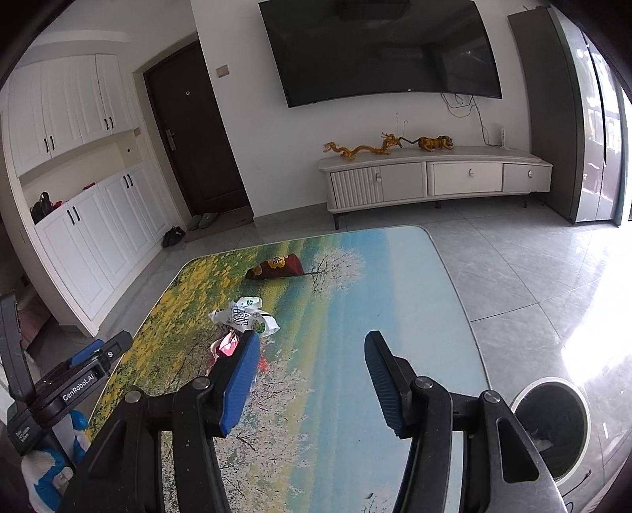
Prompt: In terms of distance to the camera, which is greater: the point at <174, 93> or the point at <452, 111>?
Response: point at <174, 93>

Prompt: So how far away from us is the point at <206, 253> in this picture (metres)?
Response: 1.79

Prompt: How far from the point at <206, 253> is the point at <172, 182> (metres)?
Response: 1.13

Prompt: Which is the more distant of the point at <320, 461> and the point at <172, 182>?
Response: point at <172, 182>

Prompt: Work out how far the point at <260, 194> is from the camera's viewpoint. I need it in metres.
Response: 1.73

